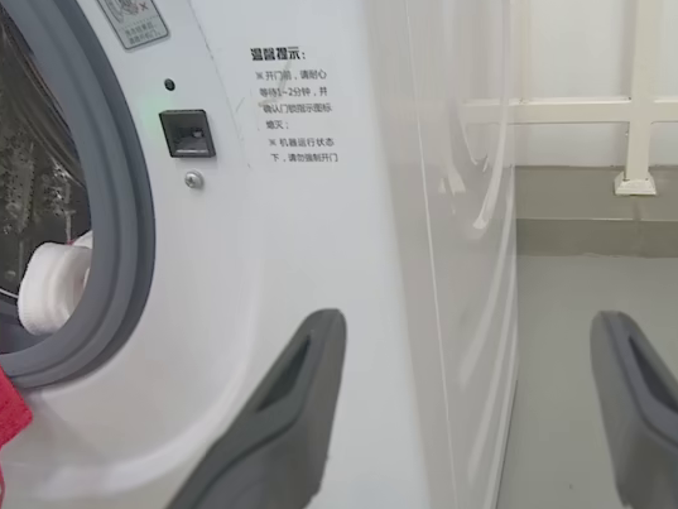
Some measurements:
In this picture, how far from the camera is point <623, 65>? Report lengths in inches. -> ~42.9 inches.
Distance between point <596, 284> and point <148, 201> please
Report lengths in inches. -> ~32.9 inches.
How far back from the lens is point <482, 378>? Report lengths in inches. -> ~19.1 inches.
